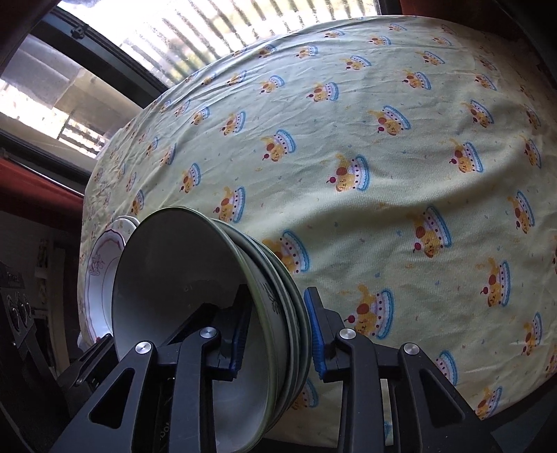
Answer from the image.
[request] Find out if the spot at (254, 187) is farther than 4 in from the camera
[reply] yes
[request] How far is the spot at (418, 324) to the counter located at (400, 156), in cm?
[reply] That's roughly 13.6 cm.
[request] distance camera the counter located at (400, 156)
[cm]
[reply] The counter located at (400, 156) sits about 15.3 cm away.
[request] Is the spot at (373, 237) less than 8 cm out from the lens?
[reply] no
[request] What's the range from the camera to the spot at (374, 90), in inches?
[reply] 6.9 in or so.
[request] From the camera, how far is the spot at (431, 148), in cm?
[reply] Its depth is about 14.2 cm.
